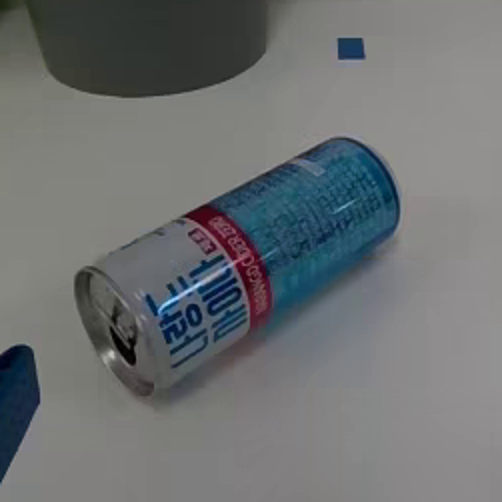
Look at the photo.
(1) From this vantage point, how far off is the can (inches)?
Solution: The distance between the lens and the can is 10.5 inches.
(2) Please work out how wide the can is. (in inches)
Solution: The real-world width of the can is close to 2.0 inches.
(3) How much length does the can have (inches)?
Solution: The span of the can along its longest direction is 5.5 inches.
